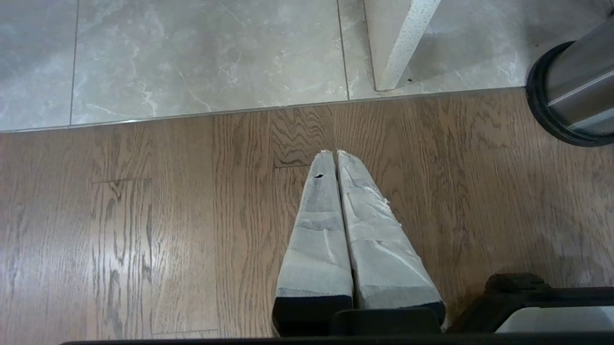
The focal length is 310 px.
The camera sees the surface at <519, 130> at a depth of 650 millimetres.
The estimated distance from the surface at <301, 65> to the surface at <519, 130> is 483 millimetres.
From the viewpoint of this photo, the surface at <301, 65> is 689 millimetres away.
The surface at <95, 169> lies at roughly 654 millimetres from the camera.
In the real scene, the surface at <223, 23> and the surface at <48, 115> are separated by 435 millimetres, point to point.
